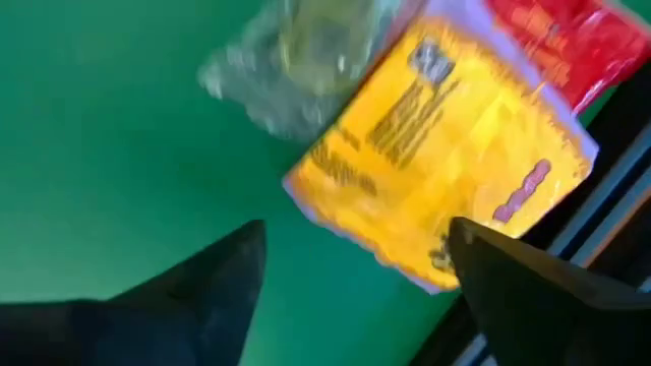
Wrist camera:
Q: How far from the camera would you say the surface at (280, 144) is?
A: About 10.8 cm.
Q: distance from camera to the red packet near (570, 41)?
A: About 9.8 cm.
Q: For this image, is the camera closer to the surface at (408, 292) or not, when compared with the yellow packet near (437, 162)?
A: No.
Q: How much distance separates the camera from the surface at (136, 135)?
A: About 10.1 cm.
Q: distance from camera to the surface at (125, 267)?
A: About 11.5 cm.
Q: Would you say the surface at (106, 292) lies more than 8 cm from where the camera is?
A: Yes.
